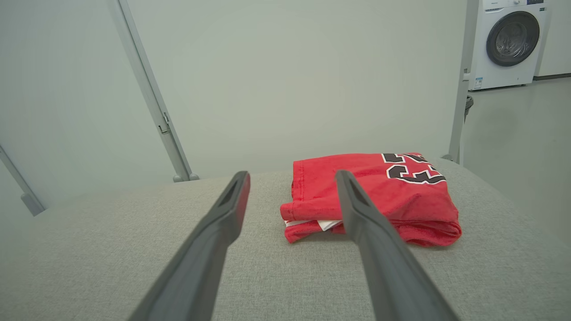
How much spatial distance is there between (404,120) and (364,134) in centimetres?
11.8

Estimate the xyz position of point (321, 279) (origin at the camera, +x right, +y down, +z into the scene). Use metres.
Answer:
(0.037, 0.130, 0.233)

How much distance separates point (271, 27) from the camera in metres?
0.603

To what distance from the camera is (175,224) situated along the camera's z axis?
0.363 m

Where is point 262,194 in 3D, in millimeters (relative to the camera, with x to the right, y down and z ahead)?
(-43, 66, 398)

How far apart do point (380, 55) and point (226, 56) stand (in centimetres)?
43.7

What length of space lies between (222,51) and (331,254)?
2.066 ft

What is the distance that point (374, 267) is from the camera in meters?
0.068

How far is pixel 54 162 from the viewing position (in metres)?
0.872

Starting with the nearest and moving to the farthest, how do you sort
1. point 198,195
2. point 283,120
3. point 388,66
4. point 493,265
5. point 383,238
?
point 383,238 < point 493,265 < point 198,195 < point 388,66 < point 283,120

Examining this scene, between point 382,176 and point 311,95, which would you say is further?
point 311,95

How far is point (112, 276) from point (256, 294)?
0.717 ft

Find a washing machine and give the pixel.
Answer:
(508, 42)

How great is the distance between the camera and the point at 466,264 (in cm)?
21.9

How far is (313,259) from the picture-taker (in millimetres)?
255

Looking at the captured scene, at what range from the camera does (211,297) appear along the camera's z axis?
2.63 inches

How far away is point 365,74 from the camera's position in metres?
0.613

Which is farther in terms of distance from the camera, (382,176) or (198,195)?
(198,195)
